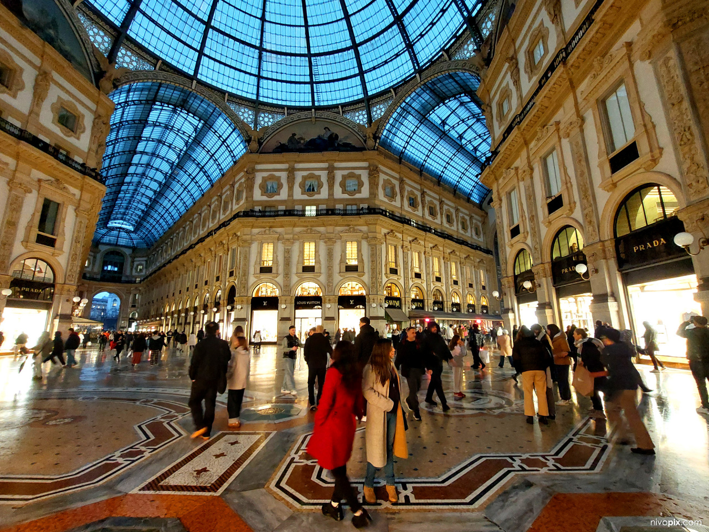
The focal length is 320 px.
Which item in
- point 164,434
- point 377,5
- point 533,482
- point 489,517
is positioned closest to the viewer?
point 489,517

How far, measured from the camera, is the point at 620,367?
4277mm

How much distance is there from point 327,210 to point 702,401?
2656 cm

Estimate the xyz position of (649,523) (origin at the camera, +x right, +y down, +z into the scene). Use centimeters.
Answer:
(232, 202, 250)

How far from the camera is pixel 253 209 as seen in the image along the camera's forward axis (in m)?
30.2

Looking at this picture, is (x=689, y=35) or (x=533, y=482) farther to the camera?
(x=689, y=35)

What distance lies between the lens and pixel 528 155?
52.9ft

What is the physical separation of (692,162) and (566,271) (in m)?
6.18

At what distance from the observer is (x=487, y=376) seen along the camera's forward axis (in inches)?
417

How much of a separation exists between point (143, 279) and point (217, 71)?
153 feet

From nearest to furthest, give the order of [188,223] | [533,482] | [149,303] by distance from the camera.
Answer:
[533,482]
[188,223]
[149,303]

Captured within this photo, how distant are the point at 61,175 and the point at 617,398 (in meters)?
28.4

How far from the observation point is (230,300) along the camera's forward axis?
30297 millimetres

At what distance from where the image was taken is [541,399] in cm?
532

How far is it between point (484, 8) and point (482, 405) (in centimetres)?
2665

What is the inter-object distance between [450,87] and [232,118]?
70.7 ft

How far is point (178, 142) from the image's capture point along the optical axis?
39.9 m

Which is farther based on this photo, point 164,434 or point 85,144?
point 85,144

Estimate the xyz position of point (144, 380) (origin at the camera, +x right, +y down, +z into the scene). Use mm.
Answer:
(-6725, 3669, 10219)

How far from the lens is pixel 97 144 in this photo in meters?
23.1

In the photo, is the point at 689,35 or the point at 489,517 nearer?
the point at 489,517

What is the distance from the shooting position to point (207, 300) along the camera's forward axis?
34.5 m

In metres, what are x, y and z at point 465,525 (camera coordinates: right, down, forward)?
(0.90, 2.10, 2.58)
